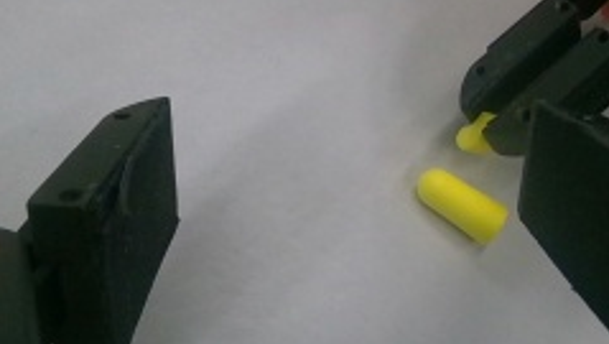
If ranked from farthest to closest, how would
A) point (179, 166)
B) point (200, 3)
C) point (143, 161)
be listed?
1. point (200, 3)
2. point (179, 166)
3. point (143, 161)

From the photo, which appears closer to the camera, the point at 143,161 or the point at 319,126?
the point at 143,161

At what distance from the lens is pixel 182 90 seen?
0.495 feet

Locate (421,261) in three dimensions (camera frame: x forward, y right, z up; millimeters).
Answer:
(155, 32, -24)

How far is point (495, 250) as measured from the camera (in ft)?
0.54

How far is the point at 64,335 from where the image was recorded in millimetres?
72

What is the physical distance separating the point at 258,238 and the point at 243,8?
0.241 ft

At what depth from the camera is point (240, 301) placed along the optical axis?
134mm

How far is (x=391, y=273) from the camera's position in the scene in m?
0.15

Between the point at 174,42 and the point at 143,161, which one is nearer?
the point at 143,161

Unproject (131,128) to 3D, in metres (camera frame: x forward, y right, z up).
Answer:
(0.085, -0.027, 0.007)

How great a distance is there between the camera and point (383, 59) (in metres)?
0.18

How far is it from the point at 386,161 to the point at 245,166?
4.3 cm

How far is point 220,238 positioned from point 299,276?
2.2 centimetres

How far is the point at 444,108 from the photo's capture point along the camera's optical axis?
181mm

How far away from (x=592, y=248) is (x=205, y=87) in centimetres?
10.5

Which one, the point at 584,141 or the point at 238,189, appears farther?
the point at 238,189

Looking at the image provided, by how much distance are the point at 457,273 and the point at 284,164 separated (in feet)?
0.19

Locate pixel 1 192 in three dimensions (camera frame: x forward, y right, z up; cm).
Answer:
(12.5, -6.9, -0.5)

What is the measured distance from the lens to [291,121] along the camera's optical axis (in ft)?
0.52

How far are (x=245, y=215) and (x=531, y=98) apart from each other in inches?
3.23

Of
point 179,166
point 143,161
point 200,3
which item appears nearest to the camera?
point 143,161

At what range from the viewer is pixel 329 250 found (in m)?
0.15
